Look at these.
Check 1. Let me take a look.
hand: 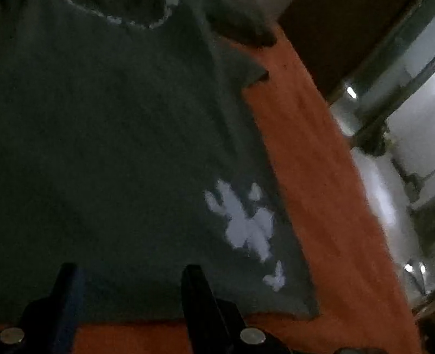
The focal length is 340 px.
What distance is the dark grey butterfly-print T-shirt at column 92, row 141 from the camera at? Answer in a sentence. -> From the viewpoint of this photo, the dark grey butterfly-print T-shirt at column 92, row 141 is 35.4 cm away.
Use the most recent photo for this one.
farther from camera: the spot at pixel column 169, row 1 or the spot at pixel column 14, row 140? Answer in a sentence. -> Out of the spot at pixel column 169, row 1 and the spot at pixel column 14, row 140, the one further from the camera is the spot at pixel column 169, row 1.
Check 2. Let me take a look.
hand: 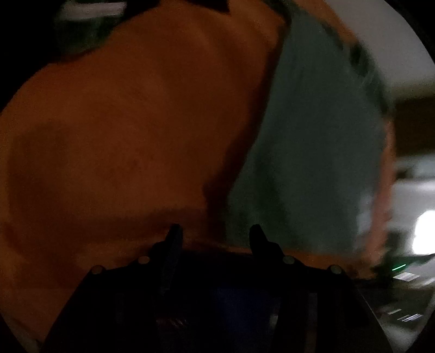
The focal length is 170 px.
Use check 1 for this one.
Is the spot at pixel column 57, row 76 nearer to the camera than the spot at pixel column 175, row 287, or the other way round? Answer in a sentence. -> Comparing how far the spot at pixel column 175, row 287 and the spot at pixel column 57, row 76 are from the camera, the nearer is the spot at pixel column 175, row 287.
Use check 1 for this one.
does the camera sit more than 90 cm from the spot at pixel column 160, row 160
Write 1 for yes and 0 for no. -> 0
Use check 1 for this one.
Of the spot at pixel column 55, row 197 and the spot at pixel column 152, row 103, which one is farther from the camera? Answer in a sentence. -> In terms of distance to the camera, between the spot at pixel column 152, row 103 and the spot at pixel column 55, row 197 the larger belongs to the spot at pixel column 152, row 103.
